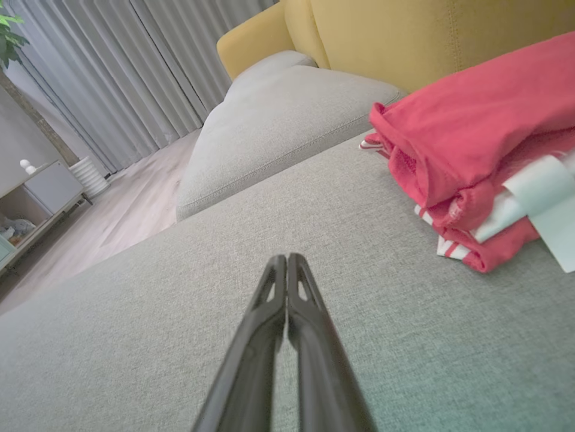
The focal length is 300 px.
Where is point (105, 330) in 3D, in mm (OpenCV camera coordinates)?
(-168, 106, 260)

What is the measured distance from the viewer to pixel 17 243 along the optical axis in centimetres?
208.4

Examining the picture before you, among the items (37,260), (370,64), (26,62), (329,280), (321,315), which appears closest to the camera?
(321,315)

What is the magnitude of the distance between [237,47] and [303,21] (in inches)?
46.94

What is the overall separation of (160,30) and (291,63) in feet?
7.450

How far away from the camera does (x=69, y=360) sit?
24.9cm

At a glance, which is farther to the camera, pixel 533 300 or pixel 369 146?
pixel 369 146

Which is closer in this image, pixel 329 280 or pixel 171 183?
pixel 329 280

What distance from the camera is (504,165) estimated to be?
0.163m

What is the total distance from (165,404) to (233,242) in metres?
0.150

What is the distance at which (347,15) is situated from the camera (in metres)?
0.895

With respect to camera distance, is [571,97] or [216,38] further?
[216,38]

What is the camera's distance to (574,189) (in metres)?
0.144

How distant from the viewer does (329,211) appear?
26.1 centimetres

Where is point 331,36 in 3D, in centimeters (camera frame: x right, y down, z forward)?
(17.1, -69.9, 120.0)

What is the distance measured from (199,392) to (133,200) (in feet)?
7.826

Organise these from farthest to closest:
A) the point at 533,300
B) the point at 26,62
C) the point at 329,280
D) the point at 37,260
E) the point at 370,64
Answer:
the point at 26,62 > the point at 37,260 > the point at 370,64 > the point at 329,280 > the point at 533,300

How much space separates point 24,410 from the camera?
0.222 meters

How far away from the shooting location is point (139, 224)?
174.0 centimetres

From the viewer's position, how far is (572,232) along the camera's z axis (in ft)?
0.472

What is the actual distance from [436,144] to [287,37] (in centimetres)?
270.3

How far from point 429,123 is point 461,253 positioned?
0.271ft

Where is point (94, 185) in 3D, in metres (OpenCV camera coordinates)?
(-2.000, -0.314, 3.042)
